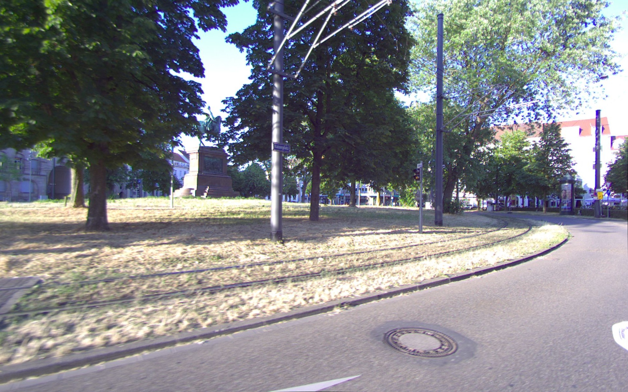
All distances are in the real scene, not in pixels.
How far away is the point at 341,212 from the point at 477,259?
13.6 meters

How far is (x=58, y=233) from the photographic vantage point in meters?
9.21

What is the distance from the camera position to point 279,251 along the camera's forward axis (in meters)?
8.97

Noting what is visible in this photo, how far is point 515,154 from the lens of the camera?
56034mm

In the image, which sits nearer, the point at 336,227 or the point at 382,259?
the point at 382,259

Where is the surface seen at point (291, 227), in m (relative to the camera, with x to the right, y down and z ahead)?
(-0.95, 1.08, 12.26)

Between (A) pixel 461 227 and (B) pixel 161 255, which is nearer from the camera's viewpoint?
(B) pixel 161 255

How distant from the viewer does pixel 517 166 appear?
53339 mm

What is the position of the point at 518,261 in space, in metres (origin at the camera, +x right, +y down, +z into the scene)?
(5.35, 1.61, 8.52)

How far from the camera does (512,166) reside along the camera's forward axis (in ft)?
173

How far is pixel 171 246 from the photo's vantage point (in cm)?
843

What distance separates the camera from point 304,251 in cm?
916

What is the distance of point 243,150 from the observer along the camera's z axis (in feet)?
38.7

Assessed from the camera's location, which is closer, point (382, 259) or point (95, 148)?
point (382, 259)

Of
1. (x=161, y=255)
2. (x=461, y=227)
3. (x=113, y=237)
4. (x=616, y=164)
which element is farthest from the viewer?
(x=616, y=164)

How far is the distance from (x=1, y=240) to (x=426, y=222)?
16.8m

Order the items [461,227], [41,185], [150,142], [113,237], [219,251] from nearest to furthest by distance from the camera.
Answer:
1. [219,251]
2. [113,237]
3. [150,142]
4. [461,227]
5. [41,185]

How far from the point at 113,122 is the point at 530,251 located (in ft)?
44.4

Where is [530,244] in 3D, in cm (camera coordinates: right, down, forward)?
(753, 156, 1132)

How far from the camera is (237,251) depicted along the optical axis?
8537mm

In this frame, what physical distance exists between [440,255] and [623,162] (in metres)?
49.5

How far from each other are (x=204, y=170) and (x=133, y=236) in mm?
29386

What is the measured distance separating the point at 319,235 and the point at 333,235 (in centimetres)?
52
